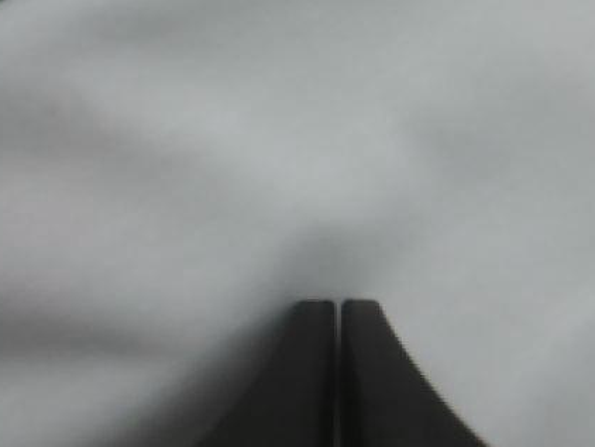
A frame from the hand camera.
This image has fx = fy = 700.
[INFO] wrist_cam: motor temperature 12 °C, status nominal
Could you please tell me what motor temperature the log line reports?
The log line reports a motor temperature of 12 °C.
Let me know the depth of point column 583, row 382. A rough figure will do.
14 centimeters.
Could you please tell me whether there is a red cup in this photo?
No, there isn't.
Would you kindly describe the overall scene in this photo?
The view is a blurry close-up of a pale grey, softly wrinkled surface that looks like cloth. Two dark gripper fingers reach in from the bottom edge and sit side by side, nearly closed. Nothing else can be clearly made out.
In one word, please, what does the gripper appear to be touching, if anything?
Fabric
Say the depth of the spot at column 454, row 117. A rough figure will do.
13 centimeters.
